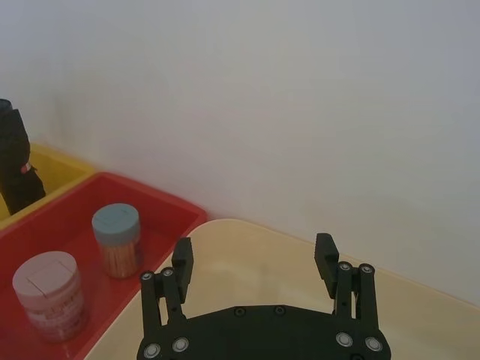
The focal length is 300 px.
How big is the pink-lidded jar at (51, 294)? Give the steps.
Physical size ≈ 8.8 cm
Edge pixels: (38, 255), (66, 339)
Size in pixels = sqrt((66 - 38)^2 + (339 - 255)^2) = 89 px
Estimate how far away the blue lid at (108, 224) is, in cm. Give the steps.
Physical size ≈ 4.9 cm
Edge pixels: (92, 224), (139, 224)
Size in pixels = 139 - 92 = 47 px
Distance = focal length * physical size / size in pixels = 300 * 4.9 / 47 = 31.3 cm
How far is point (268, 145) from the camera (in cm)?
31.6
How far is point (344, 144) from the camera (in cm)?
28.4
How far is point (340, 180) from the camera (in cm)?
30.3
